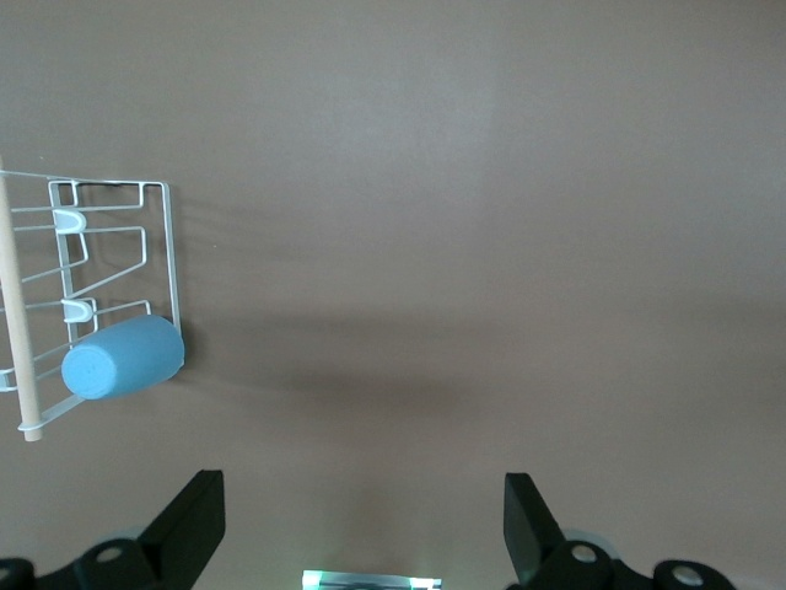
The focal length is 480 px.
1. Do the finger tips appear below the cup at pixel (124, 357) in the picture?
Yes.
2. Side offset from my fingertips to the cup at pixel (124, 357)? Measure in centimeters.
That's 25.4cm to the left.
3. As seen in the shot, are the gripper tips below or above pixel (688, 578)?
In the shot, the gripper tips are above pixel (688, 578).
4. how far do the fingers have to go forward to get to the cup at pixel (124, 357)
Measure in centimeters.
Still 29.3cm.
